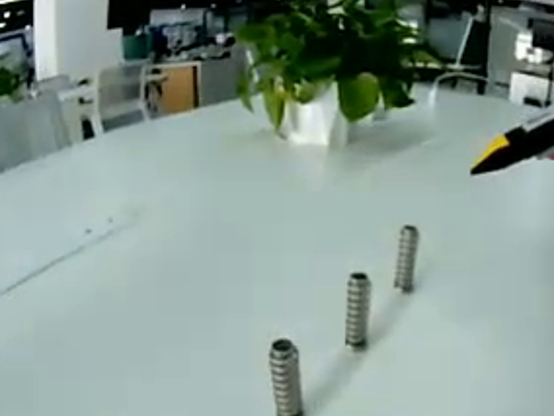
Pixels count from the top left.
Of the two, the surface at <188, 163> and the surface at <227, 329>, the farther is the surface at <188, 163>.
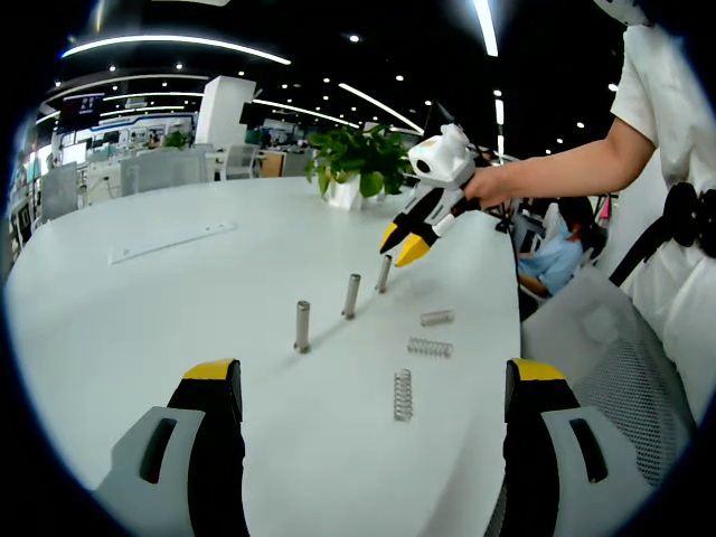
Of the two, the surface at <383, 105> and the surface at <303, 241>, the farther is the surface at <383, 105>.
